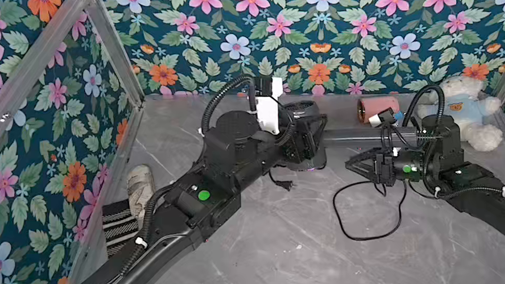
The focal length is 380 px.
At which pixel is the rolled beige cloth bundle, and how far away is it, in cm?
(140, 180), 99.1 cm
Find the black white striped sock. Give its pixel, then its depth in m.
(112, 219), 0.950 m
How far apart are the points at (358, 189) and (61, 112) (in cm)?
76.5
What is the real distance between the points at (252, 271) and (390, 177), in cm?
40.0
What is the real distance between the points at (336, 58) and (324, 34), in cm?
9.5
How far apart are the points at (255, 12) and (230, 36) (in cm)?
10.9
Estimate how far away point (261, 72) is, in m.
1.190
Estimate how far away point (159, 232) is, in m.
0.470
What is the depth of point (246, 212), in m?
0.975
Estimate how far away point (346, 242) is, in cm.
92.0
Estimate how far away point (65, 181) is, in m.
0.925
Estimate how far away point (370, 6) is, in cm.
101.8
